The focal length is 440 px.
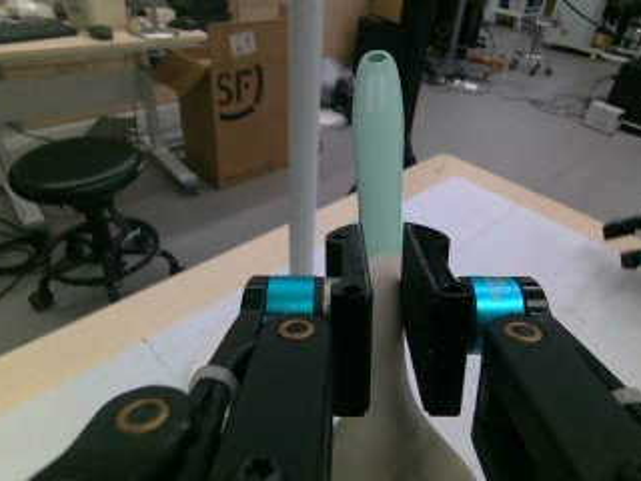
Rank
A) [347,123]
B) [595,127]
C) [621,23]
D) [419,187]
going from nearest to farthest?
[419,187] < [347,123] < [595,127] < [621,23]

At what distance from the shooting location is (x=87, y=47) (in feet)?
4.380

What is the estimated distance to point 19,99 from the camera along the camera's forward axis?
1700mm

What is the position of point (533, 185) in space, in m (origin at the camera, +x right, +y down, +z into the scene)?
(1.129, -0.291, 2.241)

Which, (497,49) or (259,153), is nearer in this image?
(259,153)

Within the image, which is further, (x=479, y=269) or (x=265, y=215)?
(x=265, y=215)

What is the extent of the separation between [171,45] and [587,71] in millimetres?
4479

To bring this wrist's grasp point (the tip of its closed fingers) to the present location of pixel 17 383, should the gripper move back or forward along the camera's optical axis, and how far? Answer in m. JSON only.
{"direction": "forward", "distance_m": 0.312}

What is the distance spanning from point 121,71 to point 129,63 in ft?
0.158

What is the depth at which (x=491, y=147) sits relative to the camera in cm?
261.1

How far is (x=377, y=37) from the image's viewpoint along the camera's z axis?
3.376 metres

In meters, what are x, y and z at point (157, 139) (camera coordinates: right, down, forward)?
(-0.780, -0.486, 2.121)

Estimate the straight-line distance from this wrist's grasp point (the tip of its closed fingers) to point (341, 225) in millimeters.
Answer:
556

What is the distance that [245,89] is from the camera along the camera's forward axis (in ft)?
5.876

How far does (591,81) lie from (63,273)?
15.098 ft

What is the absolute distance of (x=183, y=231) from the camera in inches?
67.45

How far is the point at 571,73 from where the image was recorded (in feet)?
13.758

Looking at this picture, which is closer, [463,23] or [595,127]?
[595,127]

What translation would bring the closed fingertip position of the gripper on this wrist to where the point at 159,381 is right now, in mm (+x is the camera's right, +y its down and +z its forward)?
(-170, 129, 313)

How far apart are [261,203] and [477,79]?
9.161ft

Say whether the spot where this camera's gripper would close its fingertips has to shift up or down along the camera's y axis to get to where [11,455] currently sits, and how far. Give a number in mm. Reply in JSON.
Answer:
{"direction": "down", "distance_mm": 168}

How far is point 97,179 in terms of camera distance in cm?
112.7

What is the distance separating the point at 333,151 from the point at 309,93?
220.0 cm

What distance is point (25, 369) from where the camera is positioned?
0.438 metres

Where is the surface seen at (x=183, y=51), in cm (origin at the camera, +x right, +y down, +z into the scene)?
(-53.4, -74.1, 172.1)

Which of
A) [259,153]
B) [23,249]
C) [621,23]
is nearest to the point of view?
[23,249]

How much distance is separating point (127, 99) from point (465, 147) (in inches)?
72.63
